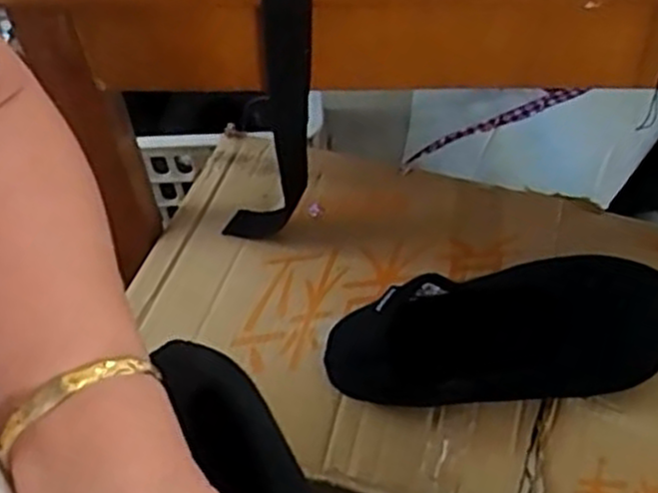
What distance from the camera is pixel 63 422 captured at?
0.901 ft

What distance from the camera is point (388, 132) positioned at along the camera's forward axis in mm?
1149

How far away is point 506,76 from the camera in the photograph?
0.538 m

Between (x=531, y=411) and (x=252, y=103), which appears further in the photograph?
(x=252, y=103)

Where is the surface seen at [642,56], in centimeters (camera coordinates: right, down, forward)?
(21.9, -13.3, 51.9)

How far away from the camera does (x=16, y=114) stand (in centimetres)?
32.7

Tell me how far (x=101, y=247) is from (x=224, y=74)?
10.38 inches

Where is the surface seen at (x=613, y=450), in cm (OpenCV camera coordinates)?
(20.6, 14.7, 55.7)

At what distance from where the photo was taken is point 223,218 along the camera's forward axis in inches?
28.10

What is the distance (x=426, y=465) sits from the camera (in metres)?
0.586

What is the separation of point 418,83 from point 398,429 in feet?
0.856

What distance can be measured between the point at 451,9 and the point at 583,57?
0.109 m

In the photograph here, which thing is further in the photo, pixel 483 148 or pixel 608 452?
pixel 483 148

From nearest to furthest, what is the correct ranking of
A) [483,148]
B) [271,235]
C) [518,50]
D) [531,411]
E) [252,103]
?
[518,50], [531,411], [271,235], [252,103], [483,148]

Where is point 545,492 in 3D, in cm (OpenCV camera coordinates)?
(15.7, 17.6, 56.2)

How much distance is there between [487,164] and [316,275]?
43.4cm

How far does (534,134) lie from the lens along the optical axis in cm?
95.6

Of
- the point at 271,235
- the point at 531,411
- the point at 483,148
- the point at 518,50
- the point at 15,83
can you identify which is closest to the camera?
the point at 15,83

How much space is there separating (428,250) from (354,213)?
7.7cm

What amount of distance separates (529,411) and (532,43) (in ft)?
0.888

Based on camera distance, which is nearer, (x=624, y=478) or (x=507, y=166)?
(x=624, y=478)

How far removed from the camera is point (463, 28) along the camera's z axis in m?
0.495

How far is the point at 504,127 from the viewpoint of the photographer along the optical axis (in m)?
0.995
